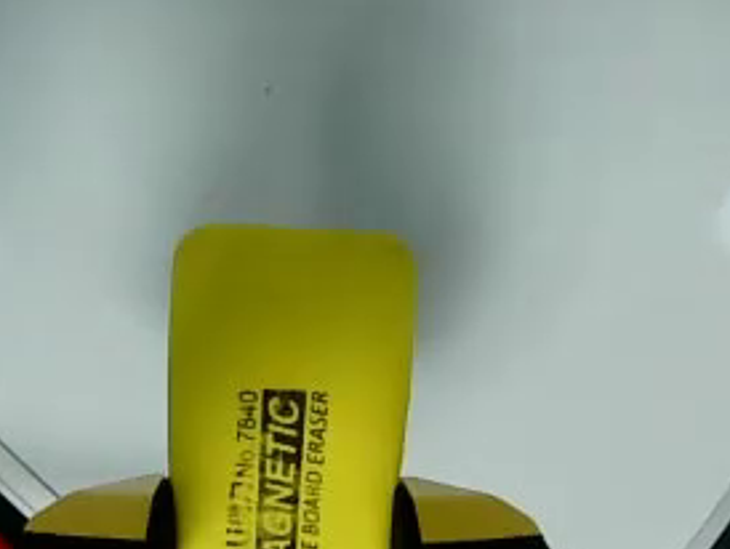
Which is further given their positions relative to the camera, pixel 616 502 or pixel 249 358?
pixel 616 502

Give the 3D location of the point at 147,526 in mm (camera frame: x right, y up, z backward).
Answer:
(-34, -41, -80)

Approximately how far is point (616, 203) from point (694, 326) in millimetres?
64

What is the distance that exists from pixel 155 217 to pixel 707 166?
0.221 metres

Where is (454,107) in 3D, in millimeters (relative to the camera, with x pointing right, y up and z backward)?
(32, 57, -189)

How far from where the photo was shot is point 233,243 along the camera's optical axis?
103 millimetres

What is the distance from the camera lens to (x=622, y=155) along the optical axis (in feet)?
0.655

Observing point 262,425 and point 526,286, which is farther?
point 526,286

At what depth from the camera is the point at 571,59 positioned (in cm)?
19.6

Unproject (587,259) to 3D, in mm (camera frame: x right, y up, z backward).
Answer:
(83, 5, -198)

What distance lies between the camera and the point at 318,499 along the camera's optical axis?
0.327ft

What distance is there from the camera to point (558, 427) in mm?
197

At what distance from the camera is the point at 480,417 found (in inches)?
7.57

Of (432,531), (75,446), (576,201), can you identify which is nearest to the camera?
(432,531)

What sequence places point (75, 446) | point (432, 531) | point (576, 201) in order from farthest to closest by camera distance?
point (576, 201) → point (75, 446) → point (432, 531)

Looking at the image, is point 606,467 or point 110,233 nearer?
point 110,233

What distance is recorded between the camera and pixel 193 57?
176 mm

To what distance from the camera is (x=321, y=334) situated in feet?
0.337

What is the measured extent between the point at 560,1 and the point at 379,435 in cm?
18.3

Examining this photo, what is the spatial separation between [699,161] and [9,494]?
0.305 metres

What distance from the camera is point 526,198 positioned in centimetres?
19.4

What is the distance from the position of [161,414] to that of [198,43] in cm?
12.8
